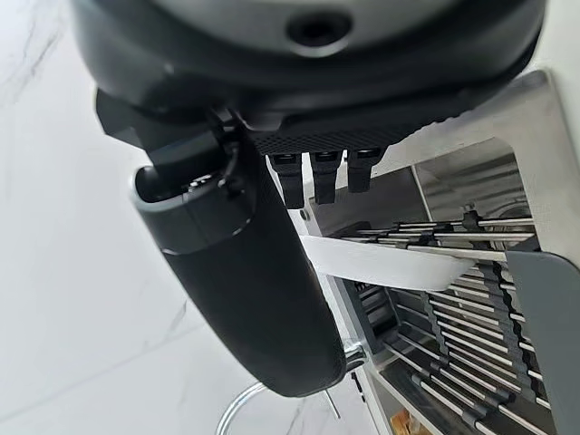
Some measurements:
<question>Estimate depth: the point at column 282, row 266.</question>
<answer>6.9 centimetres</answer>
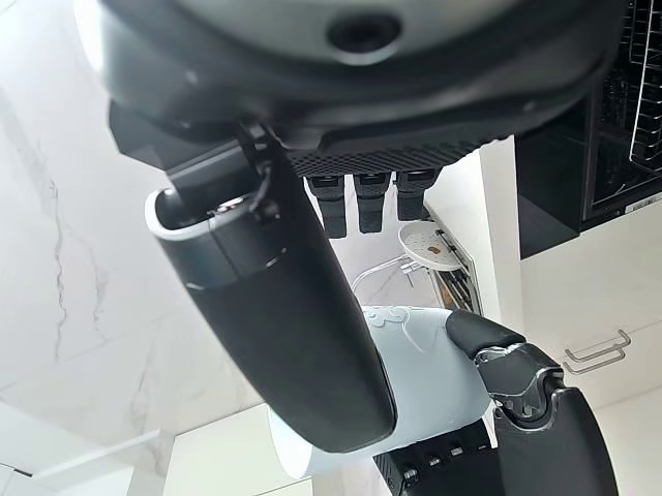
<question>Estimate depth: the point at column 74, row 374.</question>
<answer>88.5 centimetres</answer>
